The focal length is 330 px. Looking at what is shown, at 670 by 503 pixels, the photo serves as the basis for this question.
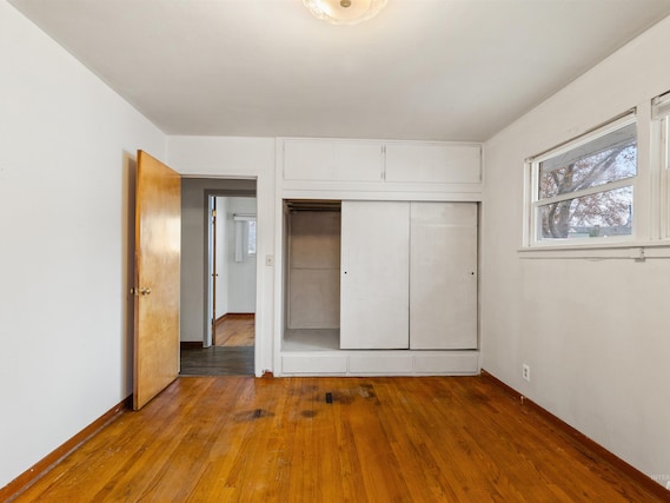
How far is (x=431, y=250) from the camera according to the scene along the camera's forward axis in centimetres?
350

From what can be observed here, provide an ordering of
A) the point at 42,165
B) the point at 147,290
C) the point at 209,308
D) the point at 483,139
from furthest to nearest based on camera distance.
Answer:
the point at 209,308 → the point at 483,139 → the point at 147,290 → the point at 42,165

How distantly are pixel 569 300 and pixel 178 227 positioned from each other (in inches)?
133

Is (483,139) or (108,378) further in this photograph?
(483,139)

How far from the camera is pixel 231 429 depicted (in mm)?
2347

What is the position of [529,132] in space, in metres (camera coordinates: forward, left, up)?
(2.77, -1.59, 0.98)

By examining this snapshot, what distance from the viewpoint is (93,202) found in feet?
7.40

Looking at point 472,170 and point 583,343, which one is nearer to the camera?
point 583,343

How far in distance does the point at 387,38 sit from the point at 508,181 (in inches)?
74.5

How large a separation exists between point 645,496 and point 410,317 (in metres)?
2.00

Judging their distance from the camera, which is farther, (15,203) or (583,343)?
(583,343)

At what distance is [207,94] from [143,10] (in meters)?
0.87

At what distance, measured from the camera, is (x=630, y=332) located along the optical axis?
1890 millimetres

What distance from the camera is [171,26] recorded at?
174 centimetres

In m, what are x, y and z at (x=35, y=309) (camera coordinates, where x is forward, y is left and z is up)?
(1.77, 1.60, -0.31)

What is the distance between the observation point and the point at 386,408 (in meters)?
2.71

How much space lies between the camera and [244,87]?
238 cm

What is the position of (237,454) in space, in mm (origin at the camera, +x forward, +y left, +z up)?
(2047, 601, -1242)

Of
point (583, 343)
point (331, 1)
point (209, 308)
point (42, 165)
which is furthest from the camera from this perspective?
point (209, 308)

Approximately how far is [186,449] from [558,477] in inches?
85.8

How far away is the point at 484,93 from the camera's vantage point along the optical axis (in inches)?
96.8

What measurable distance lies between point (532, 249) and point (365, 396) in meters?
1.86

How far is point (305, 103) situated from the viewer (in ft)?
8.60
